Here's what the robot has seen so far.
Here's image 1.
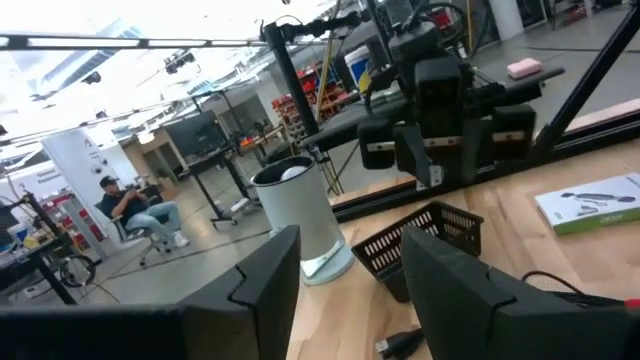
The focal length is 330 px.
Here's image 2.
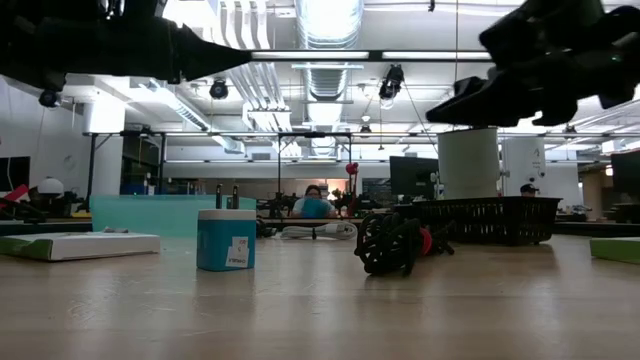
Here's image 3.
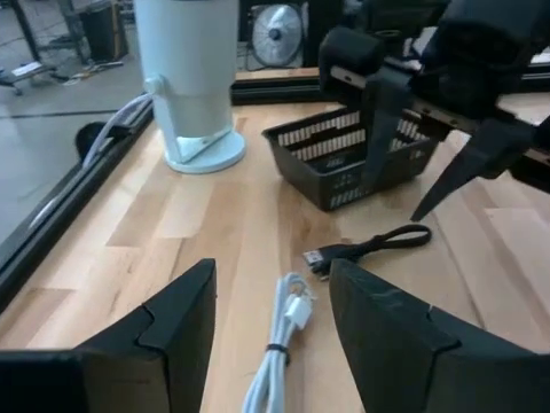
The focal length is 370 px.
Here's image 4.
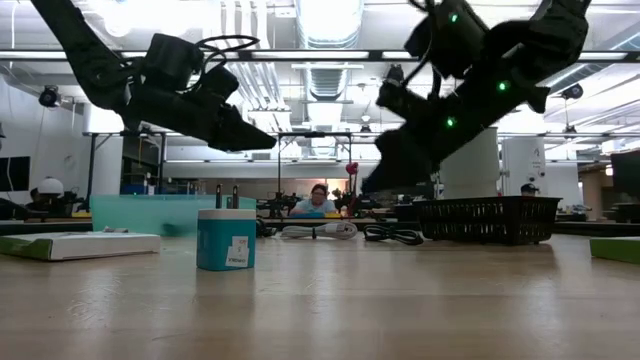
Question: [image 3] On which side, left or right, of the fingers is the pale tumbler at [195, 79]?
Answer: left

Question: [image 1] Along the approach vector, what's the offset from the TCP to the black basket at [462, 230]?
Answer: 29.0 cm

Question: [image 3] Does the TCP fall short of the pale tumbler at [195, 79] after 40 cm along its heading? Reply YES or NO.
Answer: NO

